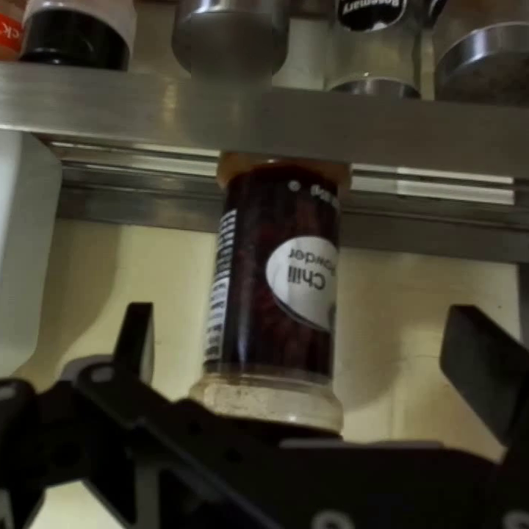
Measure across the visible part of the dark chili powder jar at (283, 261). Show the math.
Actual span ≈ 8.3 cm
Endpoints: (265, 420), (296, 160)
Span in pixels = √((296 − 265)² + (420 − 160)²) = 262 px
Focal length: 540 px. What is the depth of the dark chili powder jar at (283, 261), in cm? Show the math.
Depth = focal length × actual span ÷ span in pixels = 540 × 8.3 ÷ 262 = 17.1 cm
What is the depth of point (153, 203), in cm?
25.3
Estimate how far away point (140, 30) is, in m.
0.282
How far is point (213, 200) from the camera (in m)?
0.253
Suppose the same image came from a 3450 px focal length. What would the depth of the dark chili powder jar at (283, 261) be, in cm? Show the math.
Depth = focal length × actual span ÷ span in pixels = 3450 × 8.3 ÷ 262 = 109.3 cm
